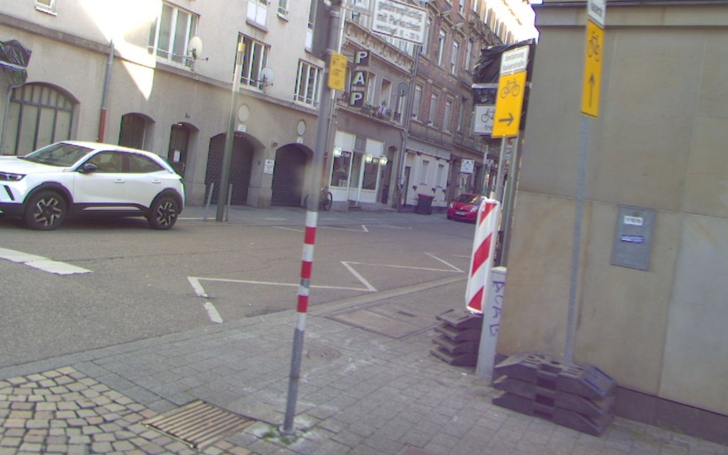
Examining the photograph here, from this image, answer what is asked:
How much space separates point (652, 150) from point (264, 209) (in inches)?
671

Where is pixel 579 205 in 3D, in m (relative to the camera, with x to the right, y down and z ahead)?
(1.66, -0.16, 4.60)

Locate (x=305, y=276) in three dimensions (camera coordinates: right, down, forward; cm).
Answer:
(-85, 69, 908)

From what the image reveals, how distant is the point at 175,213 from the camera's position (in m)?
12.9

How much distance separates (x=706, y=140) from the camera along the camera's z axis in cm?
417

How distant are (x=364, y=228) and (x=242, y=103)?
554cm

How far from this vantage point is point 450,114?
36.3 m

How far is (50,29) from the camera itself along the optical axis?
43.3 ft

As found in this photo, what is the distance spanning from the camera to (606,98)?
4485 millimetres

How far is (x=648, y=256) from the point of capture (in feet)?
14.4

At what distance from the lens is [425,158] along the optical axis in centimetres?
3354

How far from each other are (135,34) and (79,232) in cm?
664

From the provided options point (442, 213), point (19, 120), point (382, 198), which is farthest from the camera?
point (442, 213)

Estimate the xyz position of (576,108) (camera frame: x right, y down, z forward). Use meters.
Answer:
(1.65, -0.89, 4.62)

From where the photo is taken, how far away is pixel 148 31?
1558 centimetres

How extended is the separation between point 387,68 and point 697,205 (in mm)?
24483

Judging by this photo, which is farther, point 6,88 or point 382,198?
point 382,198

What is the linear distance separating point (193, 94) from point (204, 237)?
669 centimetres

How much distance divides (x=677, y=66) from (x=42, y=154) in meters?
10.9

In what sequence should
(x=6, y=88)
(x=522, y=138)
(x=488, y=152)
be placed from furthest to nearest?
(x=488, y=152)
(x=6, y=88)
(x=522, y=138)

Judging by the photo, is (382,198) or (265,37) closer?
(265,37)

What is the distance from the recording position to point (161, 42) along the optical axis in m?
16.5

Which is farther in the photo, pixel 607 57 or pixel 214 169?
pixel 214 169
